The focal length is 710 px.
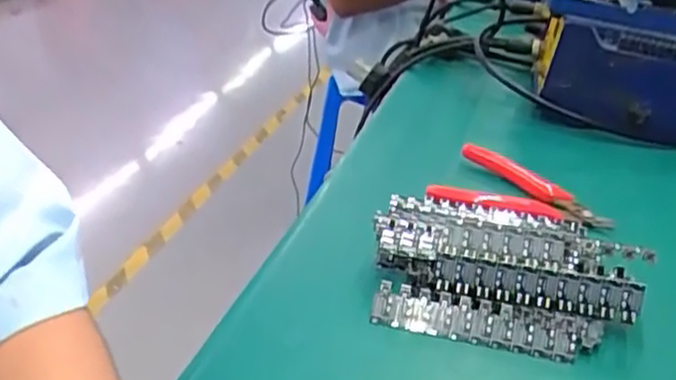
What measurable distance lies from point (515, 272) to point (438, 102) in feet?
1.09

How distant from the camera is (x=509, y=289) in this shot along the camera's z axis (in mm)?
386

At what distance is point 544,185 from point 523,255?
135 mm

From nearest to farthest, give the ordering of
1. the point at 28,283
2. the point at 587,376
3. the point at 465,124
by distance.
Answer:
the point at 28,283
the point at 587,376
the point at 465,124

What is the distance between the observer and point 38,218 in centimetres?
33.0

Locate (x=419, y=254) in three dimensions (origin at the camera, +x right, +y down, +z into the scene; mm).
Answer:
(46, 36, 402)

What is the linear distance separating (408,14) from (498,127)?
860 mm

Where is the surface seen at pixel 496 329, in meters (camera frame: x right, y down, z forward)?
(0.086, 0.075, 0.383)

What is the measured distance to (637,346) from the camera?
38.1 centimetres

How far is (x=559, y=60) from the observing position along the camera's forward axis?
0.60 meters

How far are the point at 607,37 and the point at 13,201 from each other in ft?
1.60

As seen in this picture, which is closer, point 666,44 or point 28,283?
point 28,283

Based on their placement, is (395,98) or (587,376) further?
(395,98)

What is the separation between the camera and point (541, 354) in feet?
1.23

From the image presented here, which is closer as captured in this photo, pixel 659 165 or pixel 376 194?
pixel 659 165

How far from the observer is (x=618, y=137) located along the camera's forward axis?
61.8 cm

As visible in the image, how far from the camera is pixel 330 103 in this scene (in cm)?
154.2

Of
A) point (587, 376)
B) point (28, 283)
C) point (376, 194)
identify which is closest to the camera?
point (28, 283)

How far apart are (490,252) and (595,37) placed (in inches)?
11.87

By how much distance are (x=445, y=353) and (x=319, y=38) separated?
3.997 feet

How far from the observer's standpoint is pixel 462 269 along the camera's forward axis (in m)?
0.39

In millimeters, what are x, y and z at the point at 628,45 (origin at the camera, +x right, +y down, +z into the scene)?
(243, -121, 593)

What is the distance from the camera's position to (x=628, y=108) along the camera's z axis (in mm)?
616
